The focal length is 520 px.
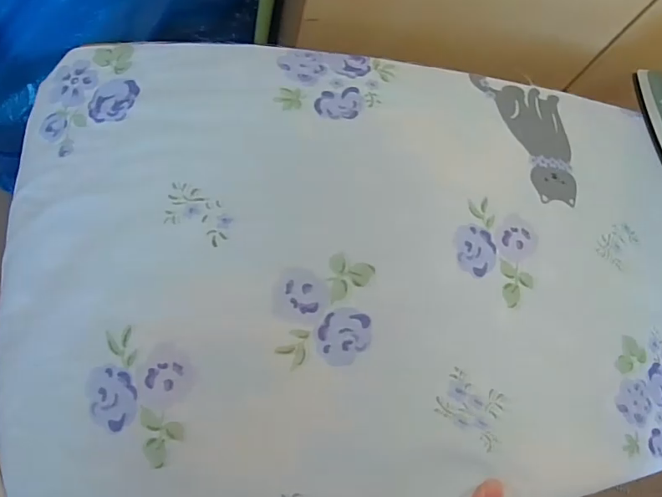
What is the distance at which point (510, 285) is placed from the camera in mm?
312

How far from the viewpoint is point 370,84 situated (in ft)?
1.11

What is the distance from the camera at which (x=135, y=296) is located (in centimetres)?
26.7

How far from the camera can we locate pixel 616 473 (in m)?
0.28

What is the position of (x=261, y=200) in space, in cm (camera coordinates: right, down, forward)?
(-4.1, -2.8, 29.8)

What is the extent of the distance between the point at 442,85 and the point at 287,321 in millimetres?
197

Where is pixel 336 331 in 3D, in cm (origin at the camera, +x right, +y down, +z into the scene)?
(0.3, 4.5, 28.3)

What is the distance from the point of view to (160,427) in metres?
0.25

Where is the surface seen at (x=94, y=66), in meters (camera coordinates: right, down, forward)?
(-0.166, -0.122, 0.305)

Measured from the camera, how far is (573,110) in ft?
1.22

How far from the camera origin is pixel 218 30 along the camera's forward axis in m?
0.61

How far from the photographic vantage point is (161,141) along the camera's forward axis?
0.973ft

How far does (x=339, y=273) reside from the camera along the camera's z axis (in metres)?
0.29

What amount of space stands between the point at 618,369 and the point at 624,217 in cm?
12.2
